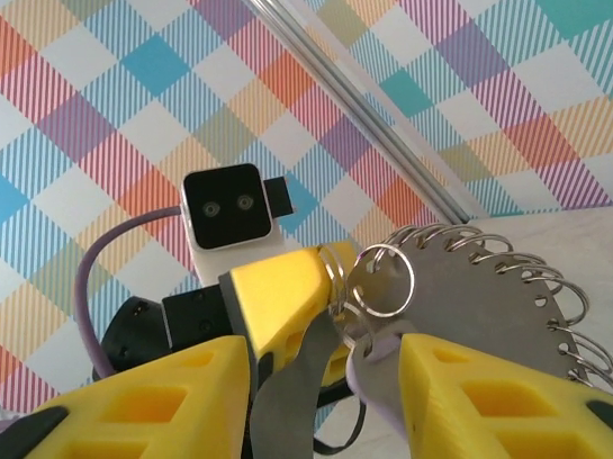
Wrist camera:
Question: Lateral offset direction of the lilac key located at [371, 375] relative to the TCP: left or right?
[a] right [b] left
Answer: a

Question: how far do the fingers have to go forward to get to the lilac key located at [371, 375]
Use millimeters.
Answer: 26 mm

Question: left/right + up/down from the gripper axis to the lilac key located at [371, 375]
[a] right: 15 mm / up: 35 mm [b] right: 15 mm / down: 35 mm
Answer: b

